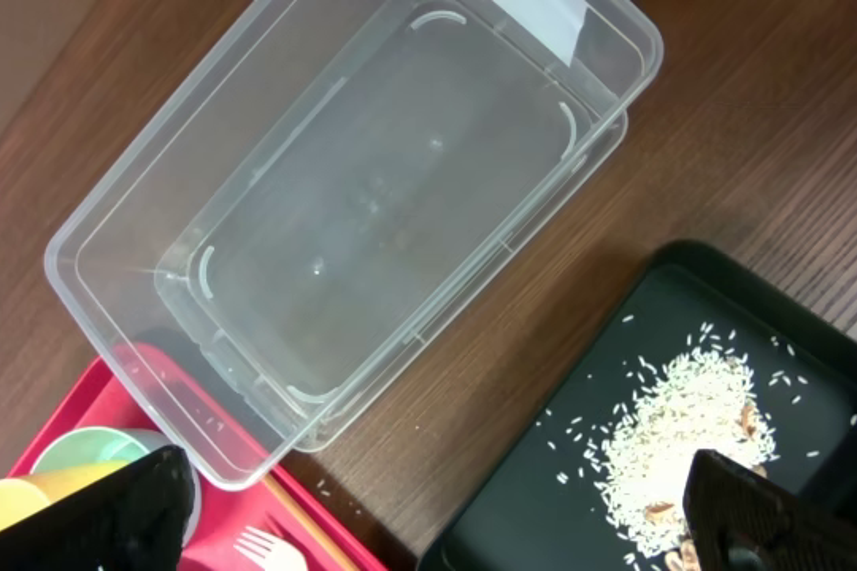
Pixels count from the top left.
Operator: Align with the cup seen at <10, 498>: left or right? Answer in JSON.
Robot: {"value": "left"}
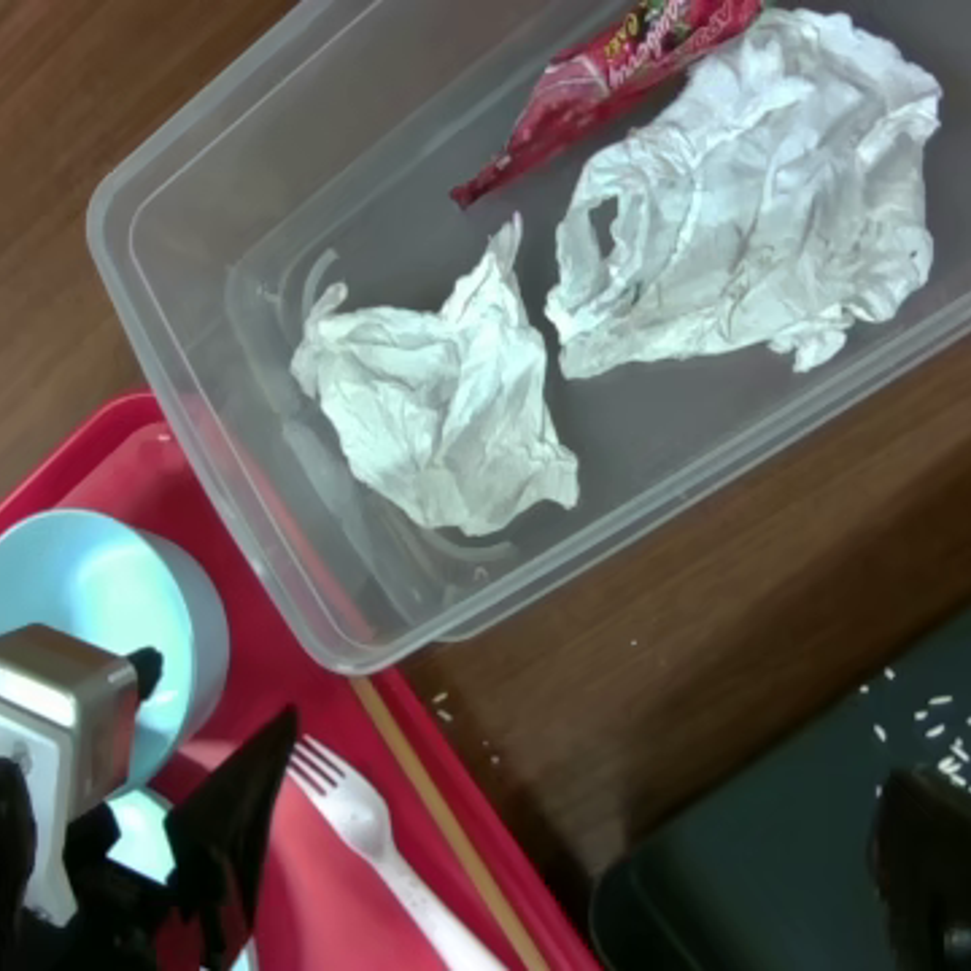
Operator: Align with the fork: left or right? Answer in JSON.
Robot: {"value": "left"}
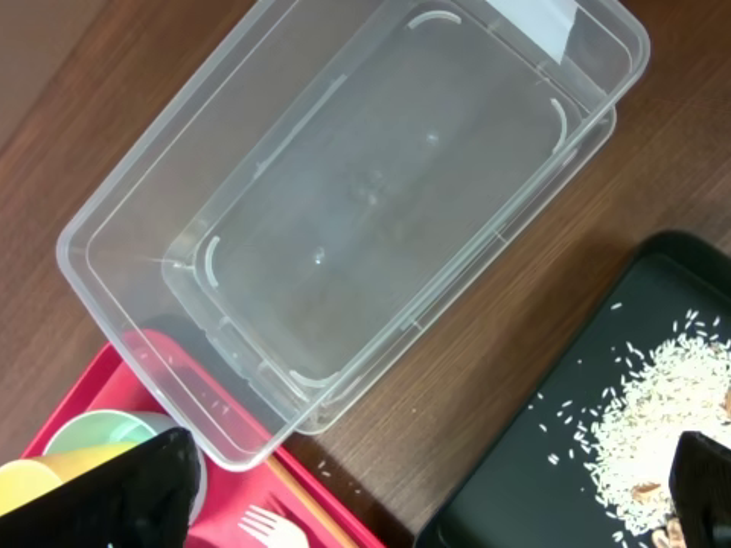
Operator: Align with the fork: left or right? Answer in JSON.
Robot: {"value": "left"}
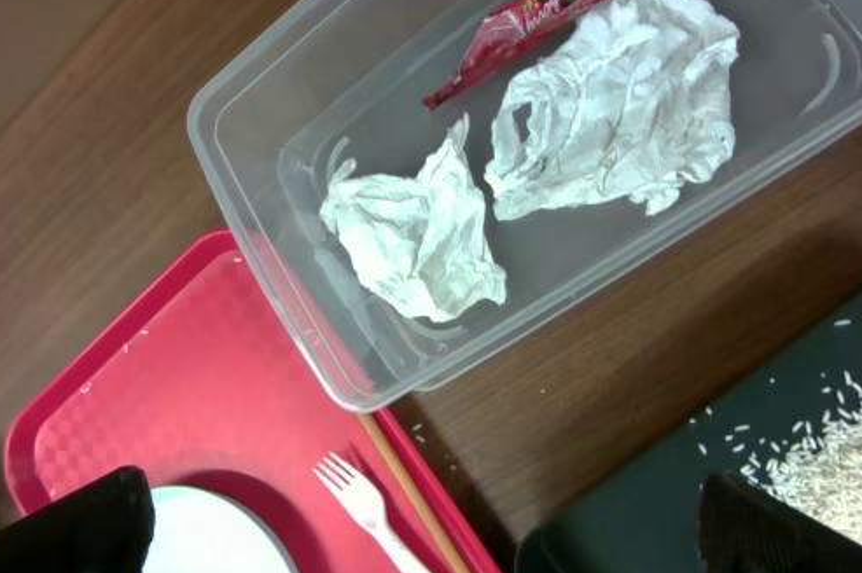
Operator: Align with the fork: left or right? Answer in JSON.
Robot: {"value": "left"}
